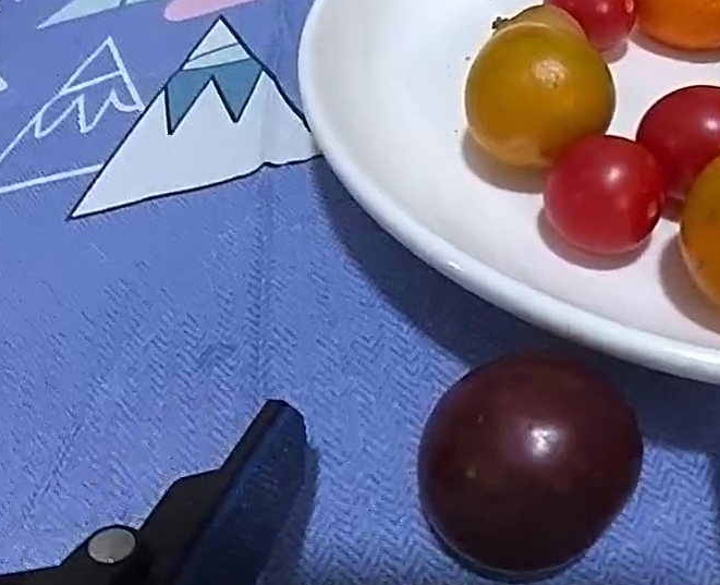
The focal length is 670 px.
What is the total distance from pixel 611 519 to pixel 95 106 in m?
0.231

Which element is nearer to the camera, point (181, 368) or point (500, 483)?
point (500, 483)

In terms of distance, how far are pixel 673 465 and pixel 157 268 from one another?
14.1 cm

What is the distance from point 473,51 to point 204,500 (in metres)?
0.169

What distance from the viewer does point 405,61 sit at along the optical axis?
197mm

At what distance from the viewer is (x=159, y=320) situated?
6.78 inches

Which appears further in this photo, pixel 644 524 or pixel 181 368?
pixel 181 368

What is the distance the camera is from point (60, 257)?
7.67 inches

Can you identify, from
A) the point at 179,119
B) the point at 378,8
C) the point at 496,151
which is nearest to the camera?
the point at 496,151

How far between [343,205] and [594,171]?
0.074 m

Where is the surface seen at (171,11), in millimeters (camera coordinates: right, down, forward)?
(-90, -122, 276)

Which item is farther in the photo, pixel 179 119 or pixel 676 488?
pixel 179 119

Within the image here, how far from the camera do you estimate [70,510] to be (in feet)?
0.470

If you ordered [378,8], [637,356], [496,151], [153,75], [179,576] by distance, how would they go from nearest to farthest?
1. [179,576]
2. [637,356]
3. [496,151]
4. [378,8]
5. [153,75]

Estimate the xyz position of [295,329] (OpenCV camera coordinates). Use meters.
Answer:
(-0.016, 0.009, 0.162)

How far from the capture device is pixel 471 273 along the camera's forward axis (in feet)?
0.382

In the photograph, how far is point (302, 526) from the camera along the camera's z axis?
132 mm

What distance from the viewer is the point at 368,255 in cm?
17.2

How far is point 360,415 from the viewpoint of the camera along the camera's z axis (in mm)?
145

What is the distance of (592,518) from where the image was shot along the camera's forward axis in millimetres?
96

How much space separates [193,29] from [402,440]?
0.664 ft

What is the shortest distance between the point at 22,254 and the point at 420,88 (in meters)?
0.138

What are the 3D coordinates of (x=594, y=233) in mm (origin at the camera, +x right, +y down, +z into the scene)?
(50, -12, 137)
